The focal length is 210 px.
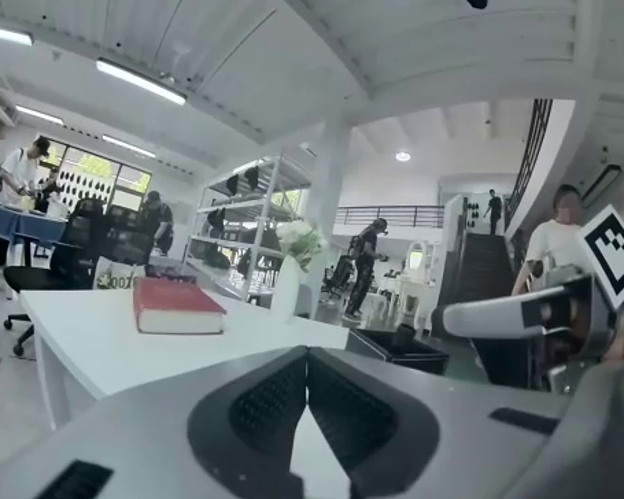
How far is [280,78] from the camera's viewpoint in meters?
1.941

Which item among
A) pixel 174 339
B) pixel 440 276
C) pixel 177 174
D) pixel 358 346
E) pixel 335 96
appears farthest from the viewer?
pixel 177 174

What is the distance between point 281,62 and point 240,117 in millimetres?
1287

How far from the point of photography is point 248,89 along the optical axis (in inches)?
84.54

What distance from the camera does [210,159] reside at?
4.102 m

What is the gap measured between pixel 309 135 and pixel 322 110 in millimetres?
368

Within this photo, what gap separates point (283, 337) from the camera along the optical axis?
0.486m

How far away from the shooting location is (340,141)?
2079mm

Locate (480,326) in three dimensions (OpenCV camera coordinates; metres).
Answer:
(0.131, 0.060, 0.132)

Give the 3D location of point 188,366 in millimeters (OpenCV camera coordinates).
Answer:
(-181, 175, 255)

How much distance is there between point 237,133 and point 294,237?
10.299 feet

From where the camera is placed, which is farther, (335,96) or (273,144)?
(273,144)

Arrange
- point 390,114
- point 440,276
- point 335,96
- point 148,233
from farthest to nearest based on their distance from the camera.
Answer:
point 440,276 → point 335,96 → point 390,114 → point 148,233

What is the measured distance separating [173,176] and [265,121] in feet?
10.172

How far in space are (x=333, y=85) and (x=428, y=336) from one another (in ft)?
11.658

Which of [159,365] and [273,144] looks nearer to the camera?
[159,365]

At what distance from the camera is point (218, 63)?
1.726 metres

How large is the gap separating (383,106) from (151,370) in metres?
2.438

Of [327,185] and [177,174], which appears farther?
[177,174]

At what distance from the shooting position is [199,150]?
3.899 meters

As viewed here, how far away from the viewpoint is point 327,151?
81.13 inches

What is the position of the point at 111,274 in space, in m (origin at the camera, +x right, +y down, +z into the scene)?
(-1.301, 0.169, 1.021)

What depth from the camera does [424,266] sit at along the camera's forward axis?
3.423 meters
